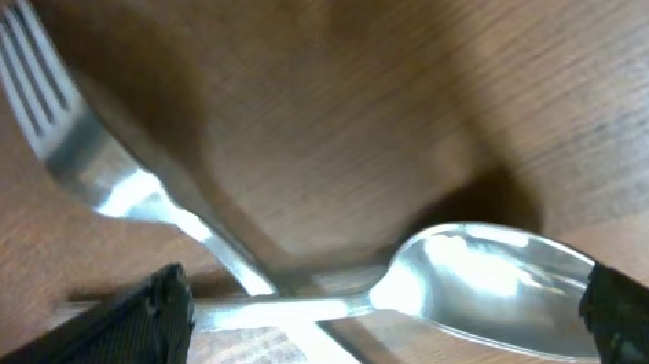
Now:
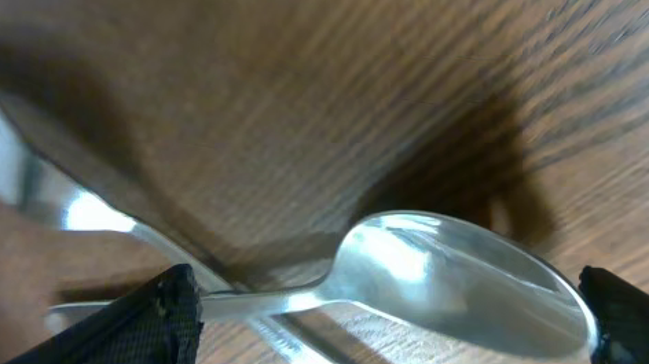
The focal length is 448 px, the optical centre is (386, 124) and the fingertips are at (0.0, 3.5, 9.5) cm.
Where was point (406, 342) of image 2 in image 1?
[432, 351]
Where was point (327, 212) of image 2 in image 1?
[387, 222]
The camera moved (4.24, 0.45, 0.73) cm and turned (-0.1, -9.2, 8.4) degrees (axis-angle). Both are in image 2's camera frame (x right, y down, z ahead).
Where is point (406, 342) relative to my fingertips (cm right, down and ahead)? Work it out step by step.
Same point in image 1: (432, 351)
Lens distortion: small
Without the rotation = (432, 351) rotated by (0.1, 9.2, -8.4) degrees = (541, 343)
Shift in x = 541 - 406 = 135 px
Pixels from centre = 541 - 386 = 155 px
Depth = (focal length * move right - pixels from centre * move ahead) / shift = (448 * 4.24 - 155 * 0.73) / 135 = (1899.52 - 113.15) / 135 = 1786.37 / 135 = 13.2 cm
Right of the camera = (x - centre x) * depth / focal length = (406 - 386) * 13.2 / 448 = 0.6 cm
Down from the camera = (y - centre y) * depth / focal length = (342 - 124) * 13.2 / 448 = 6.4 cm
Offset = (right, down, depth) - fingertips = (0.6, 6.4, 13.2) - (0.0, 3.5, 9.5) = (0.6, 2.9, 3.7) cm
If I closed now, would that point be between the fingertips? no
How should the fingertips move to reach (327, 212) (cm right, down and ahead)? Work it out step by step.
Same point in image 1: (387, 222)
Lens distortion: small
Without the rotation = (387, 222) rotated by (0.1, 9.2, -8.4) degrees = (474, 216)
Shift in x = 474 - 327 = 147 px
Pixels from centre = 474 - 386 = 88 px
Depth = (focal length * move right - pixels from centre * move ahead) / shift = (448 * 4.24 - 88 * 0.73) / 147 = (1899.52 - 64.24) / 147 = 1835.28 / 147 = 12.5 cm
Right of the camera = (x - centre x) * depth / focal length = (327 - 386) * 12.5 / 448 = -1.6 cm
Down from the camera = (y - centre y) * depth / focal length = (212 - 124) * 12.5 / 448 = 2.5 cm
Offset = (right, down, depth) - fingertips = (-1.6, 2.5, 12.5) - (0.0, 3.5, 9.5) = (-1.6, -1.0, 3.0) cm
If I closed now, would that point be between the fingertips? no
